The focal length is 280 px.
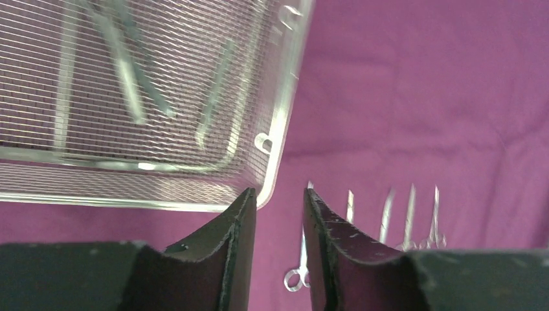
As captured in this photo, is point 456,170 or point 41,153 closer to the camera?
point 41,153

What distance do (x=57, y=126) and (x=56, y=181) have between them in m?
0.055

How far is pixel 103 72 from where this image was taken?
0.244 meters

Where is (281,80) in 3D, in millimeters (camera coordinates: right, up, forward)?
(2, 66, 248)

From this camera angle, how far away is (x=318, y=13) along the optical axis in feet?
1.027

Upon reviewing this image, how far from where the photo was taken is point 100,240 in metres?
0.277

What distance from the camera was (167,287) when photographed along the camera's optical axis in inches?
1.52

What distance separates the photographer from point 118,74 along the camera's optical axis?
0.816ft

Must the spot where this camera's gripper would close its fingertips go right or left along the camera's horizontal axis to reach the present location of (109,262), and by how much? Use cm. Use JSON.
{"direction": "left", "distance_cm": 2.0}

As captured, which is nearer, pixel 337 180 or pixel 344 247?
pixel 344 247

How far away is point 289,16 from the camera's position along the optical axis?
0.788ft

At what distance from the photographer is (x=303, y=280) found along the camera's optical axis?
15.70 inches

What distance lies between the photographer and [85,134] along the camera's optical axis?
250 mm

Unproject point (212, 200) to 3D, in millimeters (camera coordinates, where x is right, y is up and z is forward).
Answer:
(-59, -40, 251)

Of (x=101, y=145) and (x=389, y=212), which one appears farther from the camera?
(x=389, y=212)

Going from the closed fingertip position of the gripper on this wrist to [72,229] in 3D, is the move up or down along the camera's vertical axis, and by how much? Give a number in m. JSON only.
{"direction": "down", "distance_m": 0.051}

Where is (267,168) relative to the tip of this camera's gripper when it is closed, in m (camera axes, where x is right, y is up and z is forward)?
(-0.011, 0.007, 0.110)

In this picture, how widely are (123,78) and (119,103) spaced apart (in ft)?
0.074

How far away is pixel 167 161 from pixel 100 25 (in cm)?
13.1

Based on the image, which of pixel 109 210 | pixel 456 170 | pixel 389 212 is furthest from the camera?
pixel 456 170

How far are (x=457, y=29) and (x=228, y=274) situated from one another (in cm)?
48.4

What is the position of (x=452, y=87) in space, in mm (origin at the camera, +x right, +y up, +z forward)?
(267, 105, 428)

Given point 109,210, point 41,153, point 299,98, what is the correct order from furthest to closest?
point 299,98 > point 109,210 > point 41,153

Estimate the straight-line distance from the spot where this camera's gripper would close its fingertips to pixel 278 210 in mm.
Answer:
211

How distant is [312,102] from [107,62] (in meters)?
0.213

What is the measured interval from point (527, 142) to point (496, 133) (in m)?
0.113

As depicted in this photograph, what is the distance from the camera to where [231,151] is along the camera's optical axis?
1.008 ft
